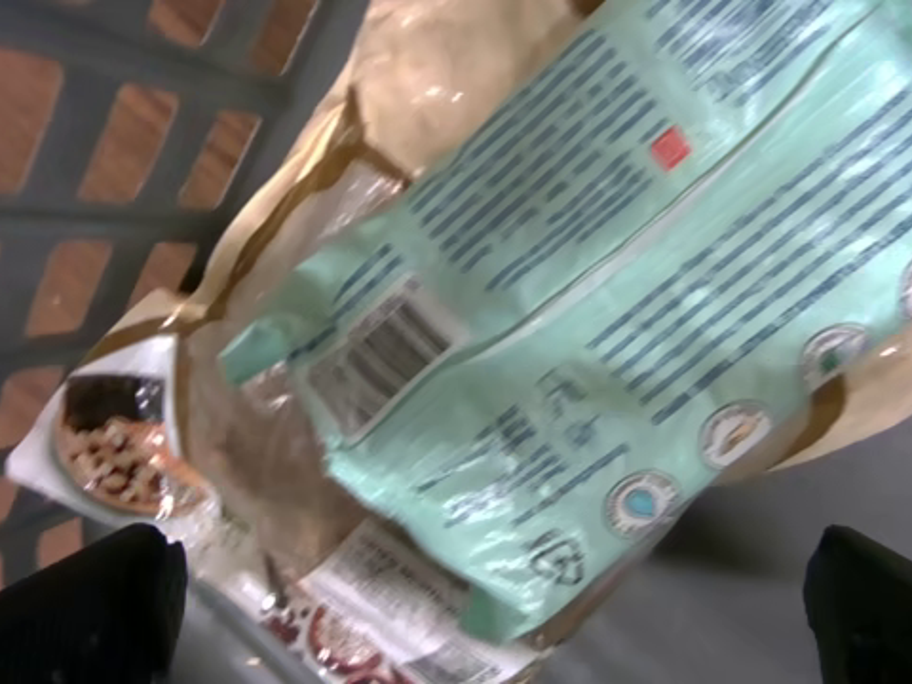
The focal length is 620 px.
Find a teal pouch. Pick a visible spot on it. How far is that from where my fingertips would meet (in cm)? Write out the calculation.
Where the fingertips would meet: pixel (465, 562), depth ~ 9.5 cm
Teal pouch: pixel (551, 339), depth ~ 9.9 cm
Forward = object depth - fingertip depth = 9.9 - 9.5 = 0.4 cm
Right of the fingertips ~ 1.4 cm
Down from the fingertips ~ -3.4 cm
Total distance = sqrt(forward**2 + right**2 + down**2) = sqrt(0.4**2 + 1.4**2 + (-3.4)**2) = 3.7 cm
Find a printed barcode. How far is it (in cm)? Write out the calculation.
Location: (382, 360)
Opposite edges: (329, 405), (426, 314)
Apparent span = sqrt((426 - 329)**2 + (405 - 314)**2) = 133 px
Physical span ~ 2.3 cm
Depth = focal length * physical span / apparent span = 620 * 2.3 / 133 = 10.7 cm
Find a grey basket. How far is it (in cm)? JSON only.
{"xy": [92, 35], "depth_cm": 10.1}
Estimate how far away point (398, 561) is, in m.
0.131
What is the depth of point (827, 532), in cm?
9.1
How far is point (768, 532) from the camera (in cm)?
14.1
